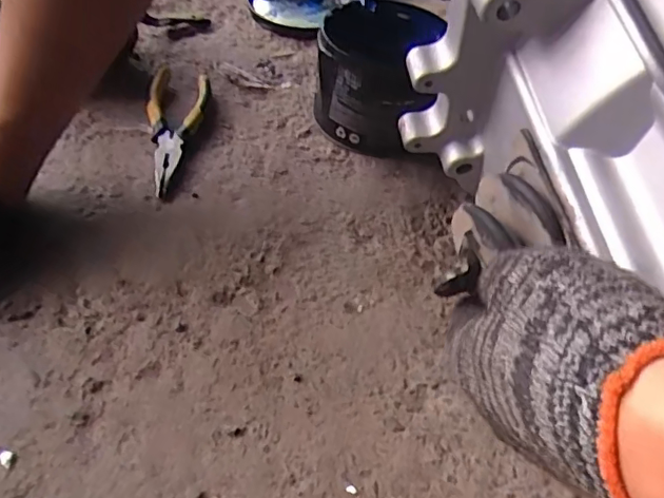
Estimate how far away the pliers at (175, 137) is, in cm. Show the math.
Opposite edges: (201, 73), (160, 199)
Actual span across the view ≈ 11.9 cm
Span in the image = √((201 − 160)² + (199 − 73)²) = 133 px
Focal length ≈ 600 px
Distance = focal length × actual span / span in the image = 600 × 11.9 / 133 = 53.7 cm
